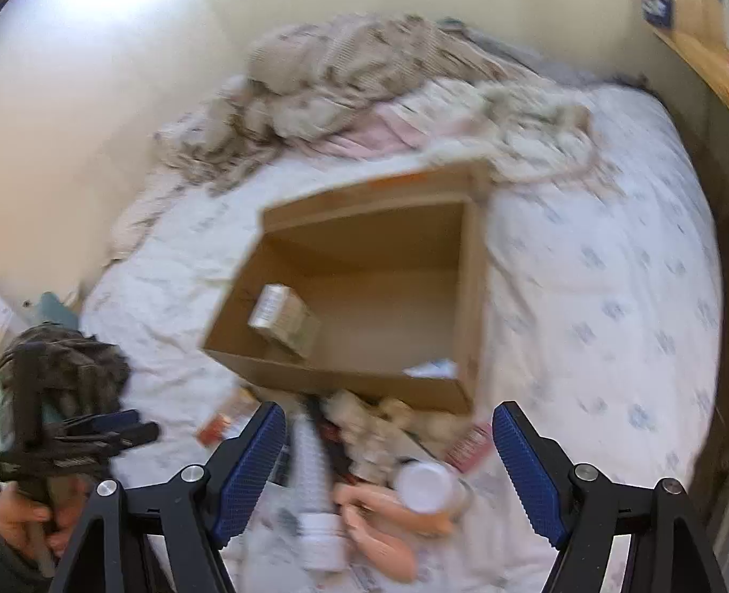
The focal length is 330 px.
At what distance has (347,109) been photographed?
0.711 m

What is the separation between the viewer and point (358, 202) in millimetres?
537

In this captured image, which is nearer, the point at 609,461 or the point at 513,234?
the point at 609,461

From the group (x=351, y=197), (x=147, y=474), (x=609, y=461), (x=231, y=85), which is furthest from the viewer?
(x=231, y=85)

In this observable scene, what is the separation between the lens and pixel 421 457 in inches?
9.79

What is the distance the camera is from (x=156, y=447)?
331 mm

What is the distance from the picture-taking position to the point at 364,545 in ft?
0.695

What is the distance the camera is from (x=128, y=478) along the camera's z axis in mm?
297

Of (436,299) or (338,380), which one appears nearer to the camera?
(338,380)

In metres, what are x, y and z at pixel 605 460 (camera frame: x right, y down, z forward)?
(0.198, 0.133, 0.193)

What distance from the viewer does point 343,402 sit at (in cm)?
28.0

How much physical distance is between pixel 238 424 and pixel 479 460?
248mm

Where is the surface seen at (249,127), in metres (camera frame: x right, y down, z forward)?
(-0.374, -0.547, 0.918)

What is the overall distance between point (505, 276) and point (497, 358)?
0.336 ft

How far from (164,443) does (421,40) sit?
96.5 centimetres

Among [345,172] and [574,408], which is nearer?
[574,408]

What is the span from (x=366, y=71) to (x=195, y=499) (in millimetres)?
865

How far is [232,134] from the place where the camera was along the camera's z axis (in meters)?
0.957

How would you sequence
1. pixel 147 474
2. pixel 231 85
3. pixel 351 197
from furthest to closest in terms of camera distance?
pixel 231 85
pixel 351 197
pixel 147 474

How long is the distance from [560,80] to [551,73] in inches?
1.39

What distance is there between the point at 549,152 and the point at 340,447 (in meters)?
0.499

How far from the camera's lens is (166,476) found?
0.988 feet

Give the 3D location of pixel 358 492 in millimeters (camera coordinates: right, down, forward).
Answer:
(-7, 162, 240)
